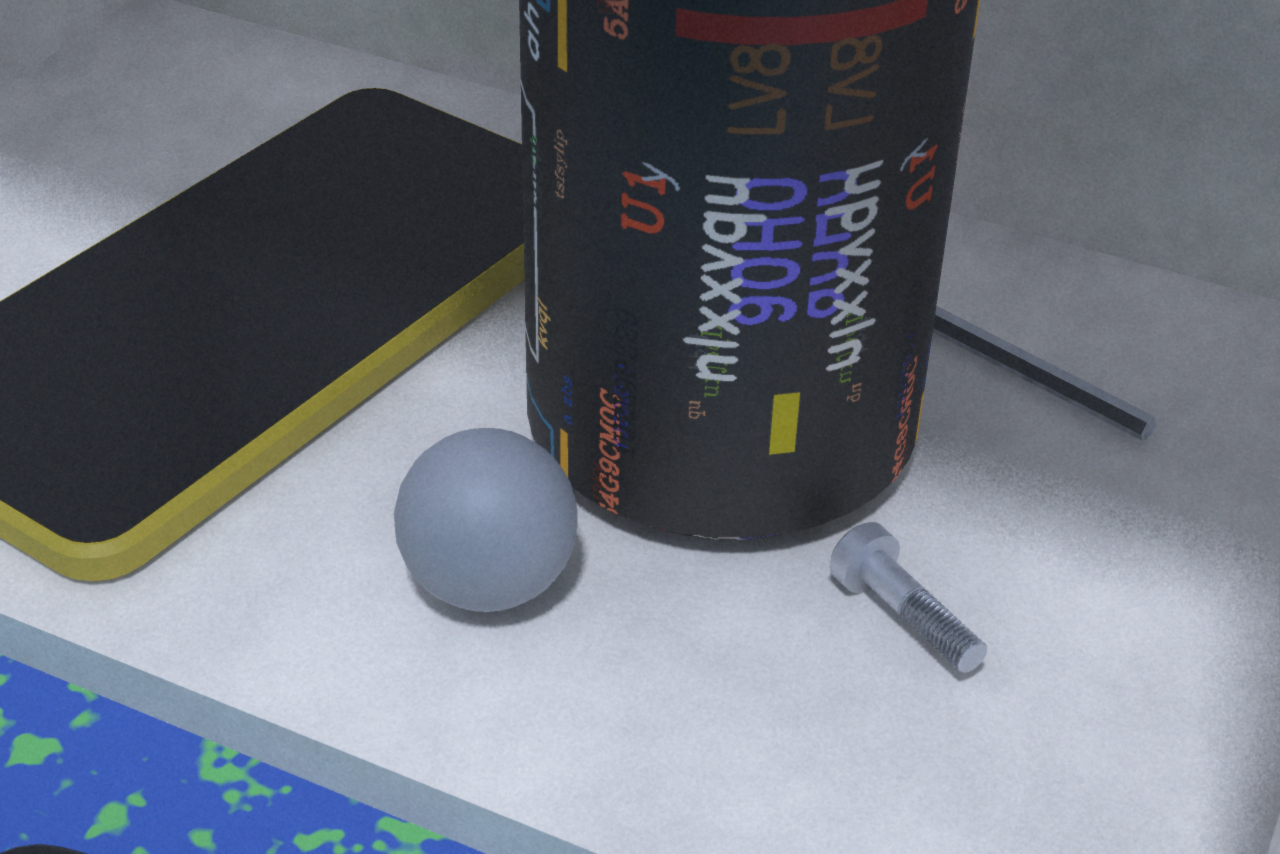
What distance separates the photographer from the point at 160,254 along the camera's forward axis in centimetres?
38.4

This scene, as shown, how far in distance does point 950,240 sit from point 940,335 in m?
0.033

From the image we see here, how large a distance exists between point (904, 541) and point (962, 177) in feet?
0.335

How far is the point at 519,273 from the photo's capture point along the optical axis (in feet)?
1.278

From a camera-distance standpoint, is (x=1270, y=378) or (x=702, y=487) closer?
(x=702, y=487)

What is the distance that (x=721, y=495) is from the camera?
1.063ft

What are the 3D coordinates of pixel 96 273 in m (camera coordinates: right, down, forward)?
(-0.102, -0.029, 0.379)

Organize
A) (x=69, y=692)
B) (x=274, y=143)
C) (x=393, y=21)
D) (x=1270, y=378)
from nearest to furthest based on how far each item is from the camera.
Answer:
(x=69, y=692)
(x=1270, y=378)
(x=274, y=143)
(x=393, y=21)

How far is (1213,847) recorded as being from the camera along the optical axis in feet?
0.954

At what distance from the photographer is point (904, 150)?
0.292 meters

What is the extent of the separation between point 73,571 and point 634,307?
0.333 feet

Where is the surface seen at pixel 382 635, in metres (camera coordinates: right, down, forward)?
(-0.041, 0.033, 0.320)

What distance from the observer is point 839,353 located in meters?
0.310

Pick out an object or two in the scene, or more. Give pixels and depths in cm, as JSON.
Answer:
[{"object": "phone", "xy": [243, 323], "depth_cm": 36.8}, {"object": "ball", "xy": [485, 519], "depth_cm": 30.5}]

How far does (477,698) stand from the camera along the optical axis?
31.0 cm

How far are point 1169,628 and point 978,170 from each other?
12.0 cm

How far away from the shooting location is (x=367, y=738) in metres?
0.303

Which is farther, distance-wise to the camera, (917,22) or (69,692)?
(69,692)
